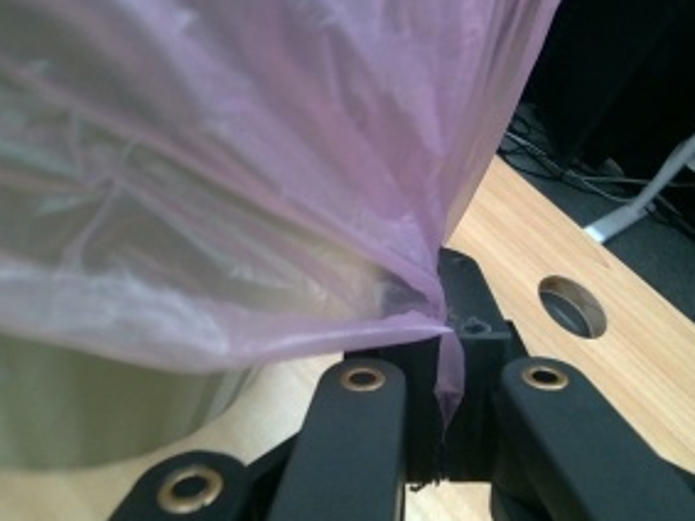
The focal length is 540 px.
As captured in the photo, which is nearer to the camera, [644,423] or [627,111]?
[644,423]

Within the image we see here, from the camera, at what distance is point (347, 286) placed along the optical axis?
9.2 cm

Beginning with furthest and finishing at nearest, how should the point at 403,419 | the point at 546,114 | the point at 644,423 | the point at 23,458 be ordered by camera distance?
the point at 546,114, the point at 644,423, the point at 23,458, the point at 403,419

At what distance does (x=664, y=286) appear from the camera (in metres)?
1.52

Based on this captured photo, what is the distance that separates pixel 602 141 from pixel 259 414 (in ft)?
5.85

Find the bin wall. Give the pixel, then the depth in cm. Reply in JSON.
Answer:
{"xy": [45, 411], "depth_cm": 16.3}

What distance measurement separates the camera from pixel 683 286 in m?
1.56

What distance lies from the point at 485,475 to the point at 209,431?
15.5 cm

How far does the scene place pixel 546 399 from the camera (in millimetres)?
64

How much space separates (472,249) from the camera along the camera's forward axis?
0.34 m

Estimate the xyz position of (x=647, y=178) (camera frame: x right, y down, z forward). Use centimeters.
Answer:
(102.0, -28.0, 174.9)

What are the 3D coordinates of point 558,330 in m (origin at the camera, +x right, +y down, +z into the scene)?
(0.126, 0.042, 0.312)

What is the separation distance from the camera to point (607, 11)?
1485 mm

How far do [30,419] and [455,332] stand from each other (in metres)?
0.14

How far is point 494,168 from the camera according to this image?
414mm

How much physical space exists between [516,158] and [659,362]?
1537mm

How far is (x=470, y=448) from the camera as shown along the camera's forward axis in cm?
7.9

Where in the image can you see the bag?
(229, 153)

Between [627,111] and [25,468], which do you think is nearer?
[25,468]
